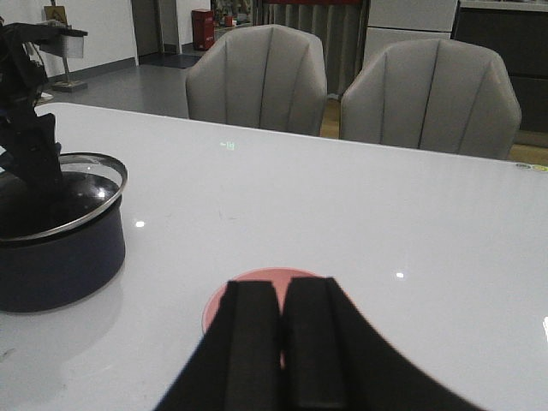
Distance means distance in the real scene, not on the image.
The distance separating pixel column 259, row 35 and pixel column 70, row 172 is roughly 108.7 cm.
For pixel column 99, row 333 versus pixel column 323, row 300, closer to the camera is pixel column 323, row 300.
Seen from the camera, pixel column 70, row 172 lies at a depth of 48.8 cm.
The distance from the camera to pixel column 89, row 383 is 36.5 cm.
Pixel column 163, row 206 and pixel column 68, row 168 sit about 16.9 cm from each other.
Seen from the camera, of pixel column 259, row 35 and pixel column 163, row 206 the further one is pixel column 259, row 35.
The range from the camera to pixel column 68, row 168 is 49.5 cm.
